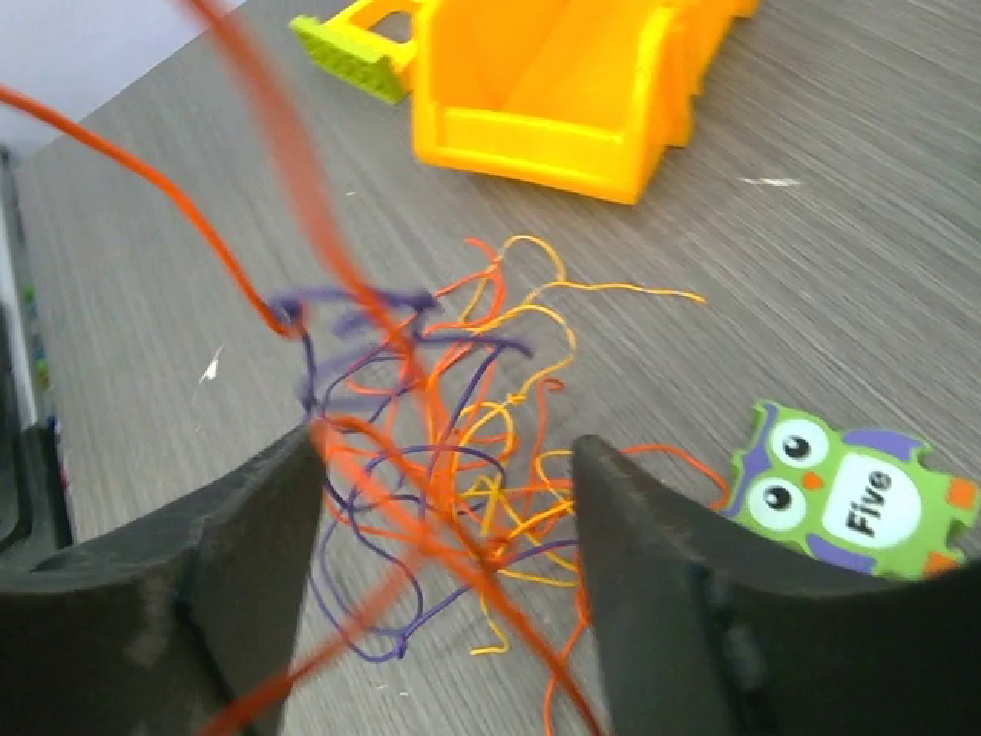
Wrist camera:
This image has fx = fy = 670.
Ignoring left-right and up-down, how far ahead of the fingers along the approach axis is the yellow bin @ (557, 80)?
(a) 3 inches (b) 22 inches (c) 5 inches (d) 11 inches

d

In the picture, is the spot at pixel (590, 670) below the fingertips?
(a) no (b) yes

b

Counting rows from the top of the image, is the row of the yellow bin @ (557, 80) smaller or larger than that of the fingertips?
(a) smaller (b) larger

a

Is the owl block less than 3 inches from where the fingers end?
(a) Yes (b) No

b

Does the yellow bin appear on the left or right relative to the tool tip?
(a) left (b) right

b

